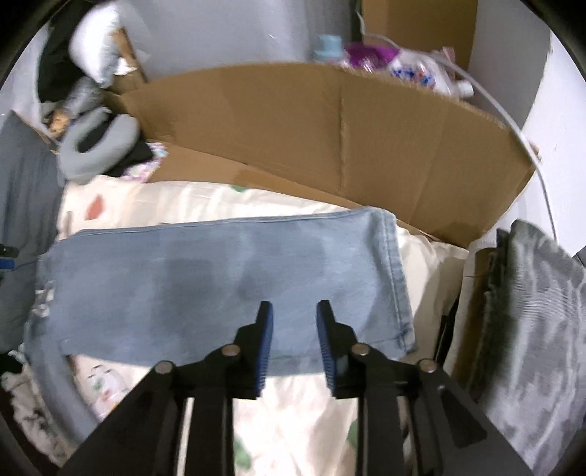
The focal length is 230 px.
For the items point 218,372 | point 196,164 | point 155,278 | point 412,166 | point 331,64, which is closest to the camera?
point 218,372

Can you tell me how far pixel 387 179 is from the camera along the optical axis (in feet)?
0.92

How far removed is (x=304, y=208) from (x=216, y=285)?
6.89 inches

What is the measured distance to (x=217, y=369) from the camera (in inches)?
2.60

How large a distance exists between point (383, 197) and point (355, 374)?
11.53 inches

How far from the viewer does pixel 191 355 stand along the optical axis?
257mm

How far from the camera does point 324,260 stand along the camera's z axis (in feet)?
0.98

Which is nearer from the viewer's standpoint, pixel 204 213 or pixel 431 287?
pixel 431 287

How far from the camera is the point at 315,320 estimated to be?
0.27 meters

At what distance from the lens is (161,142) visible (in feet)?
1.73

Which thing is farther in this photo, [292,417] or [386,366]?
[292,417]

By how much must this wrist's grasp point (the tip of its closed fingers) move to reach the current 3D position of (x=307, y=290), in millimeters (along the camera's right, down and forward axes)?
(14, 16, 154)

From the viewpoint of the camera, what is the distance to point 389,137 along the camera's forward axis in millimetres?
226

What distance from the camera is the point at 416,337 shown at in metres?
0.23

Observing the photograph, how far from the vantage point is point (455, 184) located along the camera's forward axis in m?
0.22

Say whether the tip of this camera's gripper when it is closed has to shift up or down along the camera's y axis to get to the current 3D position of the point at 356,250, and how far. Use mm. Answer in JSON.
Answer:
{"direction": "up", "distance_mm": 36}

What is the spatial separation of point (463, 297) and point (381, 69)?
0.947 ft

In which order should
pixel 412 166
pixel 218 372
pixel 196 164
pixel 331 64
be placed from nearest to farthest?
pixel 218 372, pixel 331 64, pixel 412 166, pixel 196 164

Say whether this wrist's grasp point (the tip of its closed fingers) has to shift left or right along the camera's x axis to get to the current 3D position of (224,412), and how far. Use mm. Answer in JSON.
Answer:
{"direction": "left", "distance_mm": 21}

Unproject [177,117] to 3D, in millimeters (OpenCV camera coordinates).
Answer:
(-276, -306, 405)

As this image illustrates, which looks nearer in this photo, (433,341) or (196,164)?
(433,341)

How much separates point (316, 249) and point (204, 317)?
0.592 ft

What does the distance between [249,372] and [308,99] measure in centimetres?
29.4

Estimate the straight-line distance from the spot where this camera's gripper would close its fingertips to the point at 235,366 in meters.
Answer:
0.06

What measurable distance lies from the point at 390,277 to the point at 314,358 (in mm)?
139

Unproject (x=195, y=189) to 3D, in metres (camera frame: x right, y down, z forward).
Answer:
(-0.198, -0.119, 0.403)

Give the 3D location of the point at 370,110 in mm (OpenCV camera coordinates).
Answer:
(84, -158, 211)
